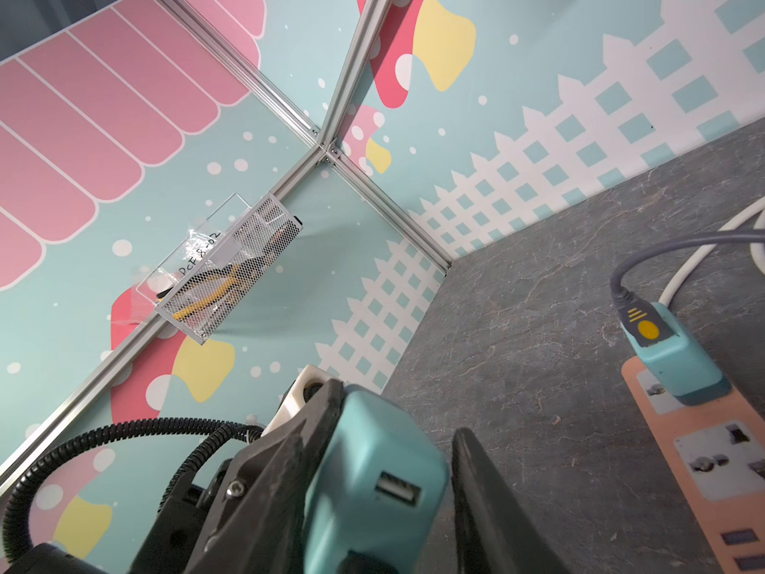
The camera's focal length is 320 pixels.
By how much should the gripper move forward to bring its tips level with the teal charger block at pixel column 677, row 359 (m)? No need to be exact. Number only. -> 0.08
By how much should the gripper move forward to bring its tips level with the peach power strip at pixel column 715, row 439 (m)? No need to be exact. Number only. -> 0.06
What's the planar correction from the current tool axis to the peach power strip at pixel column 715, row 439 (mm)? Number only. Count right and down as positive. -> 189, 66
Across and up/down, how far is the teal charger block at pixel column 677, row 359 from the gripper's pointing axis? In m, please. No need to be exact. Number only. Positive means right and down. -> 0.17, 0.03
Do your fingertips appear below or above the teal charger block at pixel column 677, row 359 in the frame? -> below
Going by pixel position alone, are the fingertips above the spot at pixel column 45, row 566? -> yes
